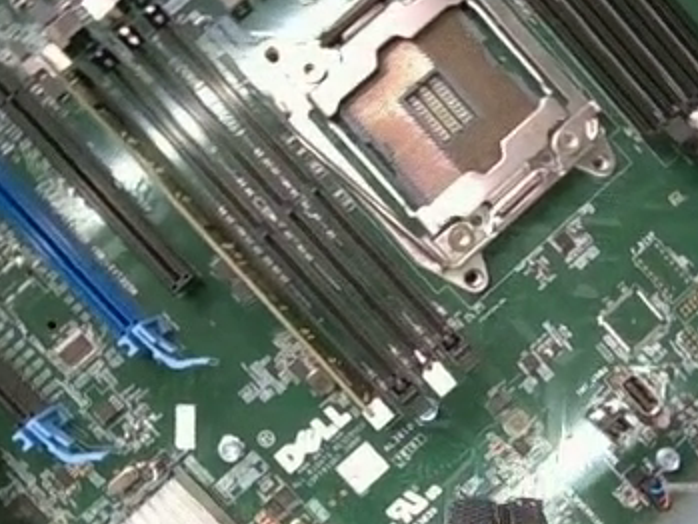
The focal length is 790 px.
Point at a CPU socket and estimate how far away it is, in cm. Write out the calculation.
Position in the image: (441, 109)
Endpoints: (348, 8), (529, 206)
Apparent size = sqrt((529 - 348)^2 + (206 - 8)^2) = 268 px
Real size: about 8.4 cm
Distance = focal length * real size / apparent size = 790 * 8.4 / 268 = 24.8 cm
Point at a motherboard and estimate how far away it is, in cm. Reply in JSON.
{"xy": [271, 223], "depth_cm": 24.8}
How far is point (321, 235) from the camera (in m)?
0.246
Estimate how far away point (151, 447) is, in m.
0.247
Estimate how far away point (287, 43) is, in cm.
24.8
